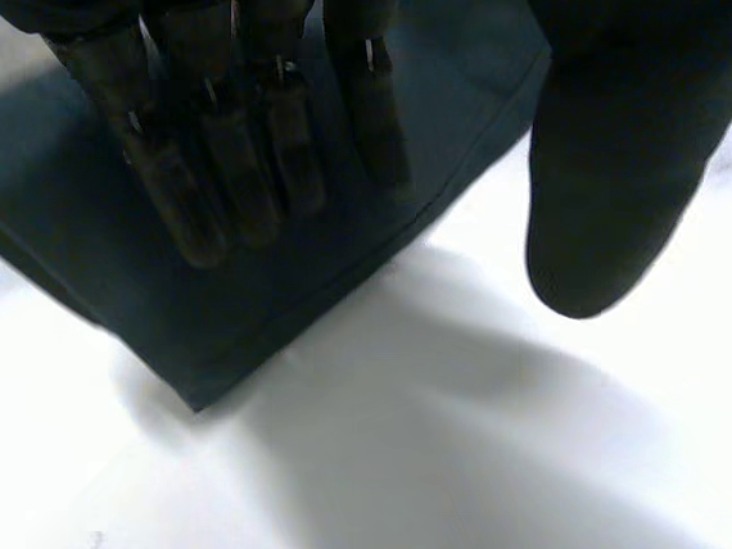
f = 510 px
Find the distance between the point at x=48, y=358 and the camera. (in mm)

The depth is 274 mm.

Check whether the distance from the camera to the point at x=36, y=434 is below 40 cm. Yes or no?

yes

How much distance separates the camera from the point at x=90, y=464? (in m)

0.200 m or so.

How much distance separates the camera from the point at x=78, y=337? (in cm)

The point at x=78, y=337 sits about 27.5 cm away.

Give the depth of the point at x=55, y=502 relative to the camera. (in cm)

Close to 19.5 cm.

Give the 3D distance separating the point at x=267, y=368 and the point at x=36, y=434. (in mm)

They're about 128 mm apart.

